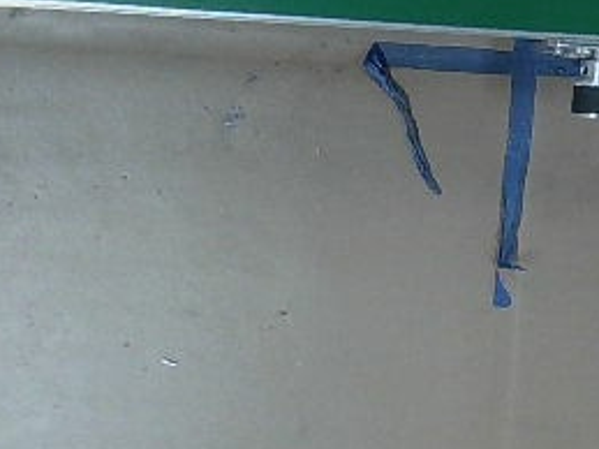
the spot at pixel (417,137) camera distance - 44.4 cm
the spot at pixel (153,35) distance to camera - 45.1 cm
the spot at pixel (169,10) depth - 37.8 cm
spatial distance the spot at pixel (165,290) to the spot at pixel (454,271) - 12.2 cm
3D distance between the spot at pixel (153,35) and the spot at pixel (169,10) - 7.5 cm
the spot at pixel (537,373) distance from viewpoint - 45.0 cm
the spot at pixel (454,271) depth value - 44.9 cm
